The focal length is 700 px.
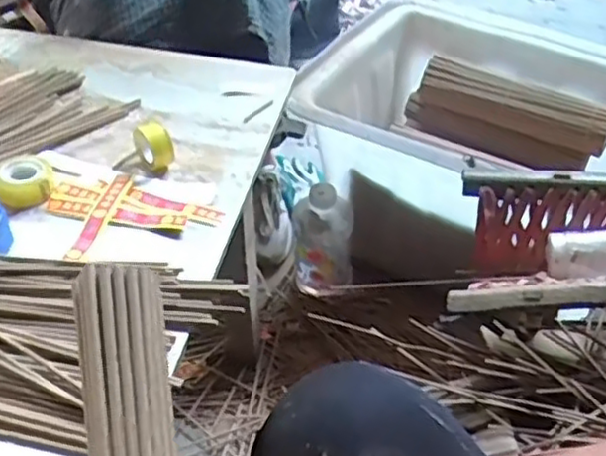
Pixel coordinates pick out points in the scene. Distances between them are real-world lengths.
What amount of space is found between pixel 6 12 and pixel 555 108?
2.993ft

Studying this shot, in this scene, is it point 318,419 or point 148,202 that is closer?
point 318,419

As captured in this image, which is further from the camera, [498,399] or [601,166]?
[601,166]

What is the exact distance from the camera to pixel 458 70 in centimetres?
118.5

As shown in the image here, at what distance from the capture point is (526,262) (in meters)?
0.792

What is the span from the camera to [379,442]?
1.376 ft

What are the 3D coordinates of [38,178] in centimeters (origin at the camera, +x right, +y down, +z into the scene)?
(-22.7, -4.2, 61.1)

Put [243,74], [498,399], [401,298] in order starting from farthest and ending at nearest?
[401,298] > [243,74] > [498,399]

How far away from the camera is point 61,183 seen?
2.072 feet

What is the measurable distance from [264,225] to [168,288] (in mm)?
630

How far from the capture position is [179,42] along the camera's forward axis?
35.36 inches

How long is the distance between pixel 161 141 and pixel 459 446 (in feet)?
1.216

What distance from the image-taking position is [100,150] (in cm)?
68.0

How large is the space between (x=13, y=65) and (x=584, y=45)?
2.714 feet

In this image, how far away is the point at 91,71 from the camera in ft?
2.548

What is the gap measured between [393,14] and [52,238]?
0.832 m

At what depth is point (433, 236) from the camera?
40.71 inches

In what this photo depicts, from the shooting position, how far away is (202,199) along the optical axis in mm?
625

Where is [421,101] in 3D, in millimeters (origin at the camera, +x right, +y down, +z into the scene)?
(204, -217, 1211)

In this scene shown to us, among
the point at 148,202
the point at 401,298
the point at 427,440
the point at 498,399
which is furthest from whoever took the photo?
the point at 401,298

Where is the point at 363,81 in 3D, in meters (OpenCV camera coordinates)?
(0.101, -0.240, 1.164)

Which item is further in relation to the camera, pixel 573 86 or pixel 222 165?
pixel 573 86

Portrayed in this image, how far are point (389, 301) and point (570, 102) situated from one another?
1.419 ft
